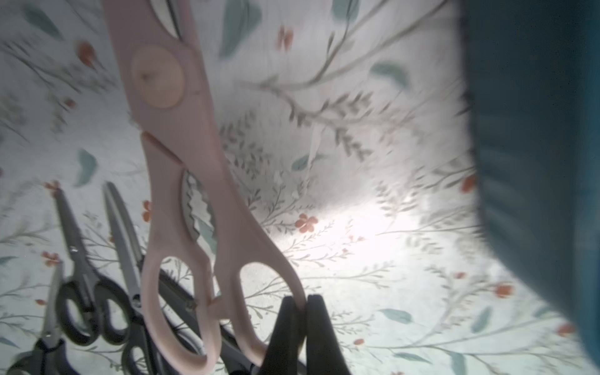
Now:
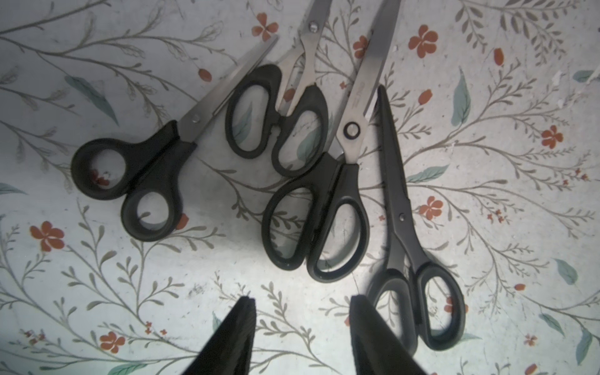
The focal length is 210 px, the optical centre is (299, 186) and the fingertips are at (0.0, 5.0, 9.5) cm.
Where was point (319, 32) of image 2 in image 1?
[77, 248]
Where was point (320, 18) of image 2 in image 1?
[73, 240]
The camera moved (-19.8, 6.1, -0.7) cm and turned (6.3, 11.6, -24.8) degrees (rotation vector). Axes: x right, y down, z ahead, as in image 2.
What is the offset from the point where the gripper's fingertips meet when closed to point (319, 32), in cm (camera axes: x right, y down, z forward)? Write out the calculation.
Match in image 1: (77, 248)
Lens distortion: small
With the camera's turn undone = (77, 248) rotated by (-6.3, -11.6, 24.8) degrees = (-59, 152)
Shift in x = -59 - 319 = -378 px
Pixels from centre = -59 - 299 = -358 px
Depth = (focal length · move right - pixels from centre · move ahead) / shift = (210 · (-19.8) - (-358) · (-0.7)) / (-378) = (-4158 - 250.6) / (-378) = -4408.6 / (-378) = 11.7 cm
Right of the camera ≈ 1.1 cm
Down from the camera ≈ -8.1 cm
Offset = (right, down, depth) - fingertips = (1.1, -8.1, 11.7) - (0.0, 5.0, 9.5) = (1.1, -13.1, 2.2) cm
Would closing now pinch that exact spot? no
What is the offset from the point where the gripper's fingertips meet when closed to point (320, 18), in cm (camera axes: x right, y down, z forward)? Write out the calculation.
Match in image 1: (73, 240)
Lens distortion: small
With the camera's turn undone = (73, 240) rotated by (-6.3, -11.6, 24.8) degrees = (-58, 140)
Shift in x = -58 - 320 = -378 px
Pixels from centre = -58 - 299 = -357 px
Depth = (focal length · move right - pixels from centre · move ahead) / shift = (210 · (-19.8) - (-357) · (-0.7)) / (-378) = (-4158 - 249.9) / (-378) = -4407.9 / (-378) = 11.7 cm
Right of the camera ≈ 1.2 cm
Down from the camera ≈ -8.8 cm
Offset = (right, down, depth) - fingertips = (1.2, -8.8, 11.7) - (0.0, 5.0, 9.5) = (1.2, -13.8, 2.2) cm
Would closing now pinch that exact spot? no
